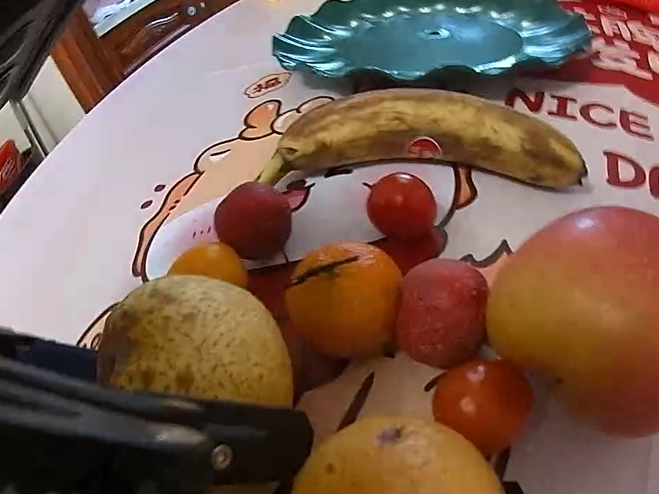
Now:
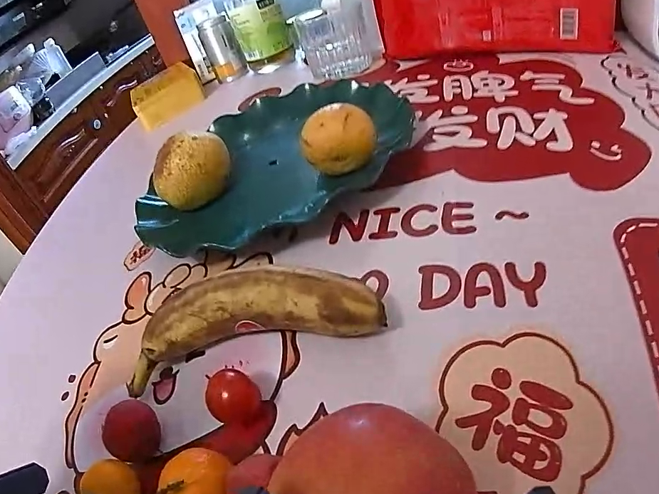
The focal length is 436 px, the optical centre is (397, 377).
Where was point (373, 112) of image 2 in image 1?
[542, 19]
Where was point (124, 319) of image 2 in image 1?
[241, 136]
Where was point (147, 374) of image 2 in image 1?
[276, 176]
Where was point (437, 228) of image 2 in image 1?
[616, 126]
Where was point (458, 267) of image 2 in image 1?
[641, 162]
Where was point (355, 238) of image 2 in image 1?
[533, 110]
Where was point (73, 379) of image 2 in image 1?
[160, 189]
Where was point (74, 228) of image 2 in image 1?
[178, 68]
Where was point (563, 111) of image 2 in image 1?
out of view
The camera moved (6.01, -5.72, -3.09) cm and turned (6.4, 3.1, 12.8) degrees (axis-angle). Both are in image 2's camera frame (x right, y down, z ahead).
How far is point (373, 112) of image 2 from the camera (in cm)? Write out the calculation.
Same point in image 1: (542, 19)
Lens distortion: too large to triangulate
Depth ~ 31.8 cm
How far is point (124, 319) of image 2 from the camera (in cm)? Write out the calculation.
Same point in image 1: (241, 136)
Lens distortion: too large to triangulate
Depth ~ 27.2 cm
